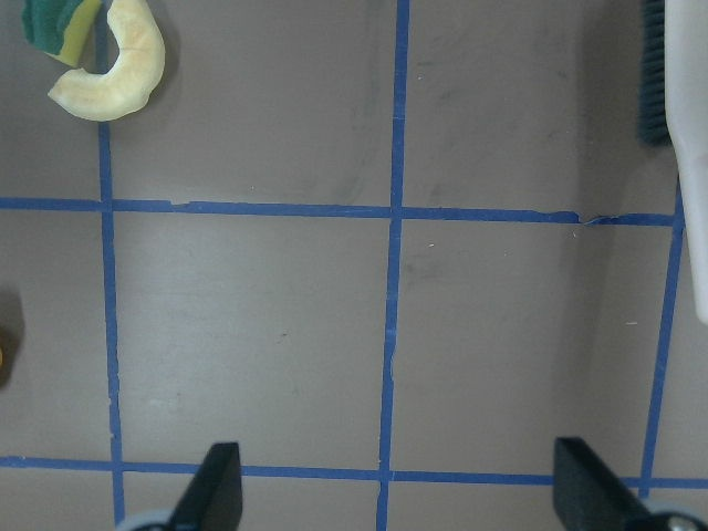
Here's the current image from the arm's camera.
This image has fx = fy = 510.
Q: does the brush handle located at (682, 116) fall within 0.83 m of gripper tips
1. No
2. Yes
A: 2.
